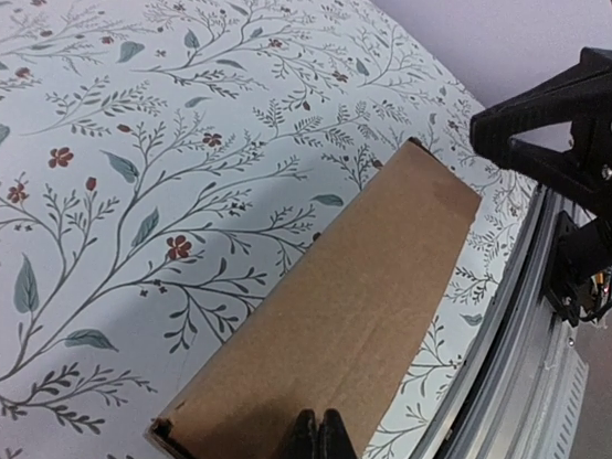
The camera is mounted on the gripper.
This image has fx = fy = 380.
the point at 356,158 z distance from camera	311 millimeters
the point at 231,402 z distance from camera	92 millimeters
the point at 69,235 z distance from camera	178 millimeters
the point at 10,359 z distance from camera	135 millimeters
the point at 137,333 z distance from camera	171 millimeters
the point at 103,24 z distance from camera	265 millimeters
the point at 148,423 z distance from camera	152 millimeters
the point at 103,24 to the point at 10,359 straight line	276 millimeters
